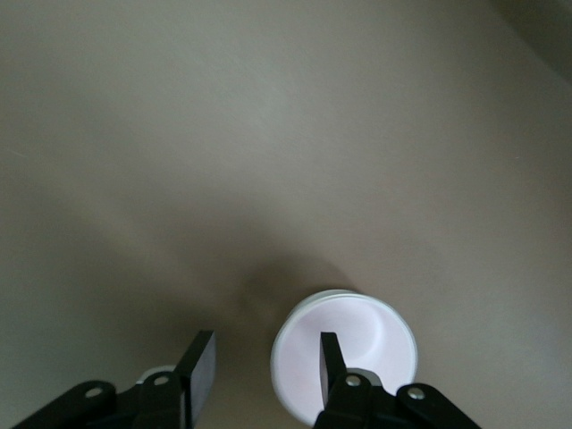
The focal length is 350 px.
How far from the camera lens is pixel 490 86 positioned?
0.31 meters

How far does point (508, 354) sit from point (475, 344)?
0.04 meters

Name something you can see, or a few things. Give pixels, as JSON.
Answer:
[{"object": "pink bowl", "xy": [347, 352]}]

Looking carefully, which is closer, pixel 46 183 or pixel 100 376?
pixel 46 183

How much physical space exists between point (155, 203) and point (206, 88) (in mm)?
109

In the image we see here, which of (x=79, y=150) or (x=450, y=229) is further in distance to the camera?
(x=450, y=229)

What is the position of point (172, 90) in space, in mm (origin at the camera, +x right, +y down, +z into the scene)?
(-99, -109, 295)

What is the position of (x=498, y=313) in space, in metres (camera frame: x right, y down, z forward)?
(0.207, 0.094, 0.340)

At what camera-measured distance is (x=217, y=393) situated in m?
0.34

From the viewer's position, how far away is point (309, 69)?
299 millimetres

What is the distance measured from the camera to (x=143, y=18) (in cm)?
28.6

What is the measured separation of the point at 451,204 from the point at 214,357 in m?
0.26

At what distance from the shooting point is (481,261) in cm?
33.1

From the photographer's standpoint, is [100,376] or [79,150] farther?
[100,376]

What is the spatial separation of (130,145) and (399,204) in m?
0.24

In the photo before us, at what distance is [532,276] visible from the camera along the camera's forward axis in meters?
0.34

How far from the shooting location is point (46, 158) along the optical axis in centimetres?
29.6

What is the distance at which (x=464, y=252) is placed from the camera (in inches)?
12.95
